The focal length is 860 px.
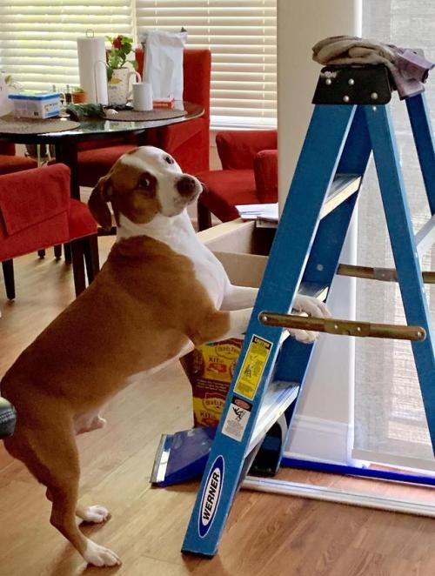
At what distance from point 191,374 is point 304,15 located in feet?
3.53

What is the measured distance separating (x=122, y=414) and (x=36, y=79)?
3.69m

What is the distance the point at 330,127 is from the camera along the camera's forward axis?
67.4 inches

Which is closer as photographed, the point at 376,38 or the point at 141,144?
the point at 376,38

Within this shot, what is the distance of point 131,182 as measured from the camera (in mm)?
1874

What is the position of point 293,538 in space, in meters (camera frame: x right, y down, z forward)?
(0.19, 0.62, 2.13)

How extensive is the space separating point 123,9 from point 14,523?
4.04 m

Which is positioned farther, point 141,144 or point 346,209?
point 141,144

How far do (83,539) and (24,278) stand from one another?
102 inches

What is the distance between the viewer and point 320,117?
5.63ft

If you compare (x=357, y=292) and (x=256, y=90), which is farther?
(x=256, y=90)

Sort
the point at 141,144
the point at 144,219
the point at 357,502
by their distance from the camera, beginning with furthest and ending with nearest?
the point at 141,144, the point at 357,502, the point at 144,219

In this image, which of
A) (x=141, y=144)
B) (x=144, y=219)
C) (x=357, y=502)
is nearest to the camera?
(x=144, y=219)

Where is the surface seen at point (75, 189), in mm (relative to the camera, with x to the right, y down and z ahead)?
(-669, -465, 4051)

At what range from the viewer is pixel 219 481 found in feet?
6.56

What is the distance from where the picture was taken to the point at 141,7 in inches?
214

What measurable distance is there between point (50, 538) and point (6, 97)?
2.70 m

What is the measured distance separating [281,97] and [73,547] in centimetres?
126

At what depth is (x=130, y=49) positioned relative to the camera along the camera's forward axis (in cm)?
445

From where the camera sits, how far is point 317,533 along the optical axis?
2146mm

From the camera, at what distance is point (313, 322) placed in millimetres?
1797

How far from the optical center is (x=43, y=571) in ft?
6.70

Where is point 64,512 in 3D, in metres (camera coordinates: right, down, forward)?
(-0.35, 0.51, 1.96)
